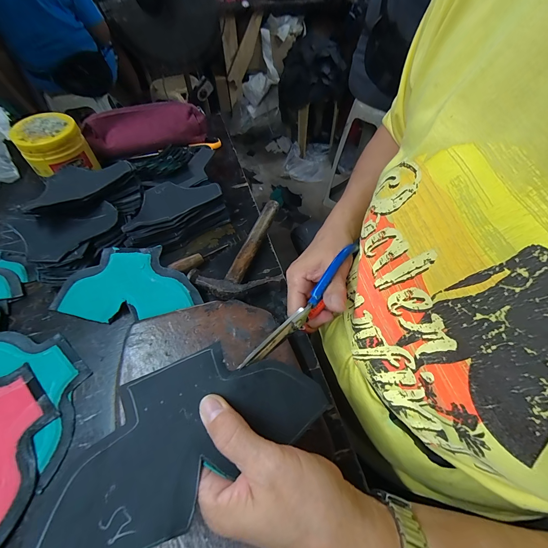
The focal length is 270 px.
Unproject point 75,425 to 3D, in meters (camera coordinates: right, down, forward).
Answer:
(-0.190, 0.145, 0.256)

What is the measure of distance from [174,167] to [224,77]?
151.2 cm

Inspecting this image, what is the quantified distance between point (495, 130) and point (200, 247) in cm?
34.3

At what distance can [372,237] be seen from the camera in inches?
9.15

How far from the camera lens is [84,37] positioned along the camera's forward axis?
1.261m

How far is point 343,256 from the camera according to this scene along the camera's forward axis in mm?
260

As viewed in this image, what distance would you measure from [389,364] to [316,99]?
1.686m

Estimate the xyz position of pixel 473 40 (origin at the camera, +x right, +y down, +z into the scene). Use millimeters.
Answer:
(122, -143, 164)

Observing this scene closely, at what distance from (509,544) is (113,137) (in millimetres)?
724

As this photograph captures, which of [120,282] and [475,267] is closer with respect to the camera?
[475,267]

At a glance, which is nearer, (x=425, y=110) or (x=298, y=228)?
(x=425, y=110)

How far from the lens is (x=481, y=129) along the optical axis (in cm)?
15.7

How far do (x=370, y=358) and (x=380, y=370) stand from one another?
0.043 feet

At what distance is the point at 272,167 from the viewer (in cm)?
177.2

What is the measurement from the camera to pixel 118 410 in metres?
0.246

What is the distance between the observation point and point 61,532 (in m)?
0.140

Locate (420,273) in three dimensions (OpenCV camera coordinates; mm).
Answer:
(104, 0, 189)

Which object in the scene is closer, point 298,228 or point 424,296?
point 424,296

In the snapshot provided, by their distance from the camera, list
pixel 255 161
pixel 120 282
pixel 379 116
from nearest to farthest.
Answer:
pixel 120 282 < pixel 379 116 < pixel 255 161

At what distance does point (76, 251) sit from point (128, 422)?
10.51 inches

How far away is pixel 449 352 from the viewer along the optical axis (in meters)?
0.167

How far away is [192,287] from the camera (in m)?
0.326

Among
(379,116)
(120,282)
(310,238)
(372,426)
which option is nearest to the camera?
(372,426)
